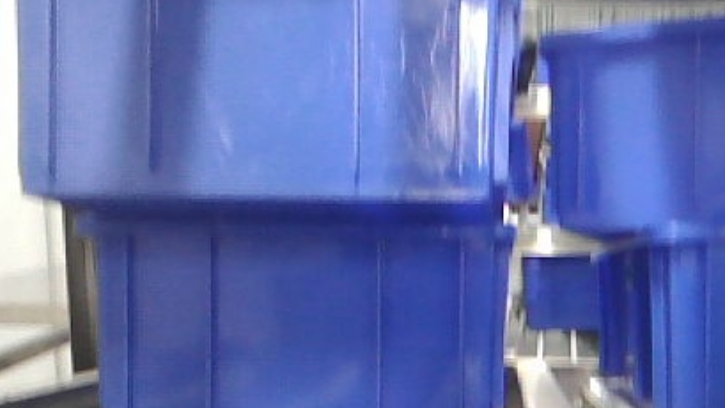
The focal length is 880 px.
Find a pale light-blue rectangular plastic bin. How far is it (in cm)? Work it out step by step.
Location: (311, 61)
Edges: (20, 56), (513, 69)
Apparent span = √((513 - 20)² + (69 - 56)²) = 493 px
True span ≈ 31.7 cm
Depth = focal length × true span / apparent span = 880 × 31.7 / 493 = 56.6 cm
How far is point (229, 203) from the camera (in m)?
0.602
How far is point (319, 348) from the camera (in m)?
0.675
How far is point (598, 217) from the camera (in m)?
0.743
